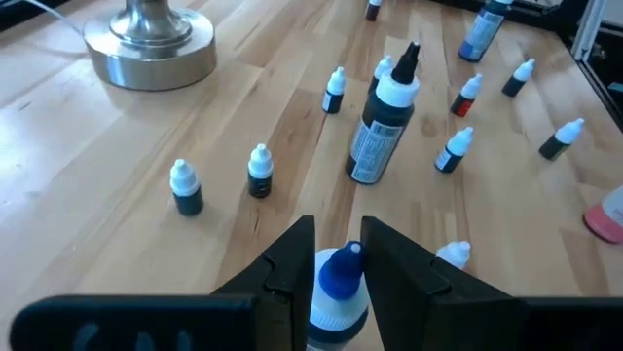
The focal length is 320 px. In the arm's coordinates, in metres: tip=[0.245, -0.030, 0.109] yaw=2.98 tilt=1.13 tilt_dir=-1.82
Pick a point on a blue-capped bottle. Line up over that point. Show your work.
Blue-capped bottle: at (338, 285)
Where the gripper would land: (334, 251)
Error right in the image ≈ -0.001 m
Error up in the image ≈ -0.016 m
Image right, in the arm's axes = (cos(yaw), sin(yaw)) = (cos(2.98), sin(2.98)) = (-0.987, 0.161)
Image up, in the arm's axes = (-sin(yaw), cos(yaw)) = (-0.161, -0.987)
Move = error right × image right + error up × image up = -0.001 × (-0.987, 0.161) + (-0.016) × (-0.161, -0.987) = (0.004, 0.016) m
Goal = tip + move = (0.245, -0.030) + (0.004, 0.016) = (0.249, -0.014) m
Distance to move = √(0.004² + 0.016²) = 0.016 m
Already lined up (within 0.02 m)? 0.016 < 0.02, so yes
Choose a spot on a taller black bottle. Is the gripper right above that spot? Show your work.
Taller black bottle: at (385, 122)
Where the gripper would land: (334, 251)
Error right in the image ≈ 0.050 m
Error up in the image ≈ 0.125 m
Image right, in the arm's axes = (cos(yaw), sin(yaw)) = (cos(2.98), sin(2.98)) = (-0.987, 0.161)
Image up, in the arm's axes = (-sin(yaw), cos(yaw)) = (-0.161, -0.987)
Move = error right × image right + error up × image up = 0.050 × (-0.987, 0.161) + 0.125 × (-0.161, -0.987) = (-0.069, -0.115) m
Goal = tip + move = (0.245, -0.030) + (-0.069, -0.115) = (0.176, -0.145) m
Distance to move = √((-0.069)² + (-0.115)²) = 0.134 m
Lined up (within 0.02 m)? 0.134 ≥ 0.02, so no
